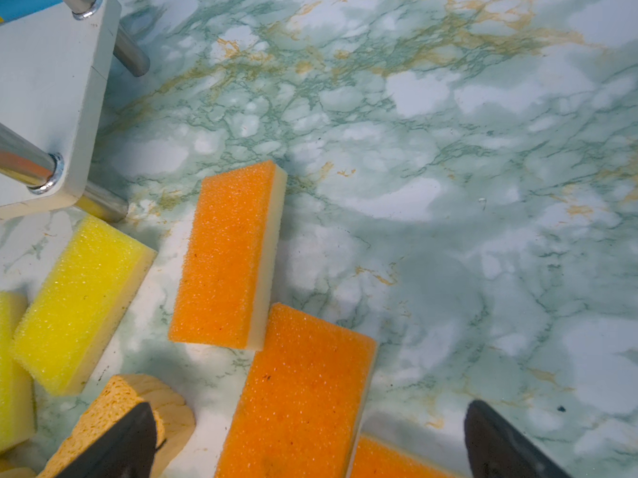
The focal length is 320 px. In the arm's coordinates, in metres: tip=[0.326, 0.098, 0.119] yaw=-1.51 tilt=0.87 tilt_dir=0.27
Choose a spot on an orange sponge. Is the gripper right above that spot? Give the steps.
Orange sponge: pixel (297, 418)
Spot straight below the gripper: (343, 395)
Gap right in the picture ≈ -0.027 m
Gap up in the picture ≈ -0.011 m
Picture right, in the arm's axes = (cos(yaw), sin(yaw)) = (cos(-1.51), sin(-1.51)) = (0.061, -0.998)
Picture up, in the arm's axes = (-sin(yaw), cos(yaw)) = (0.998, 0.061)
Move = gap right · picture right + gap up · picture up = -0.027 · (0.061, -0.998) + (-0.011) · (0.998, 0.061) = (-0.013, 0.026) m
Target = tip + move = (0.326, 0.098) + (-0.013, 0.026) = (0.313, 0.124) m
Length of the move = √((-0.013)² + 0.026²) = 0.029 m
Lined up (within 0.02 m)? 0.029 ≥ 0.02, so no
